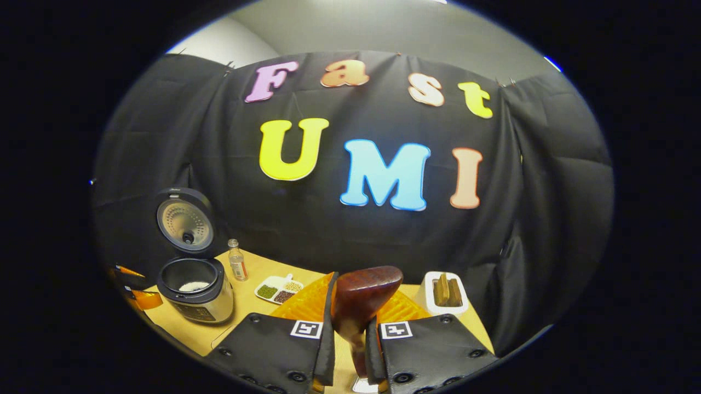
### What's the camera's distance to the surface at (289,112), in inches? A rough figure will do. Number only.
27

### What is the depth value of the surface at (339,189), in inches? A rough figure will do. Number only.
27

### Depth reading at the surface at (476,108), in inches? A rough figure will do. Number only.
24

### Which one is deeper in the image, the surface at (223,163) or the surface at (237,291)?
surface at (223,163)

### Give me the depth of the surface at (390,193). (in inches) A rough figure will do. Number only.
27

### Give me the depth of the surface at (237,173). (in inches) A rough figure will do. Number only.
29

